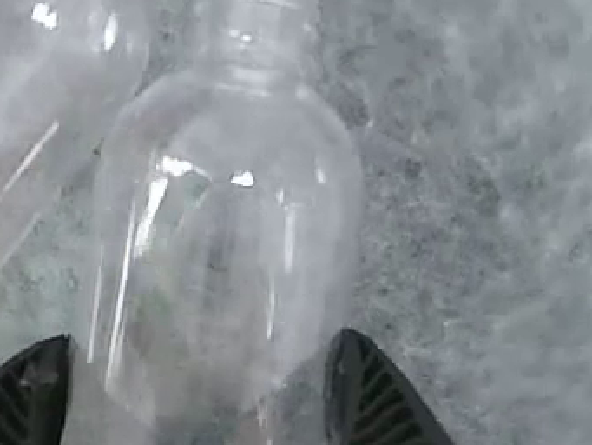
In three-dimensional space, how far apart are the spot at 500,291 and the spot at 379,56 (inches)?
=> Around 1.9 inches
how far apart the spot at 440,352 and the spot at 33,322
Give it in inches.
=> Around 2.9 inches
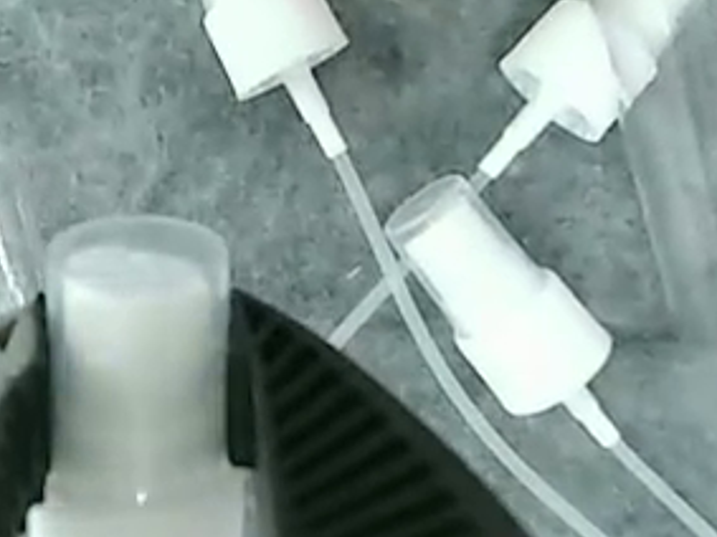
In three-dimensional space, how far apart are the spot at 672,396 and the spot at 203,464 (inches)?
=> Around 4.8 inches
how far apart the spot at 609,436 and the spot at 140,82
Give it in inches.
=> Around 4.3 inches
